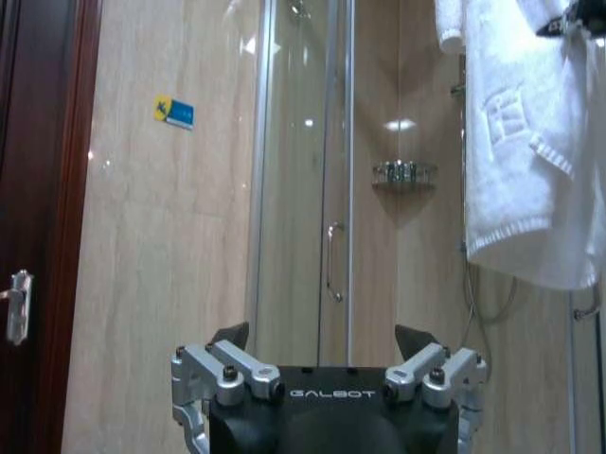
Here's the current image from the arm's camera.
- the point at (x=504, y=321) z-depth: 117.0 centimeters
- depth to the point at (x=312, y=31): 103.9 centimeters
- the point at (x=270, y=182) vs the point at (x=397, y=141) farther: the point at (x=397, y=141)
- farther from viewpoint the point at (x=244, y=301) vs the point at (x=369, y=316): the point at (x=369, y=316)
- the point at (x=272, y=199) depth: 113.6 centimeters
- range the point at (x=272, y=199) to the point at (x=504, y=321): 95.0 centimeters
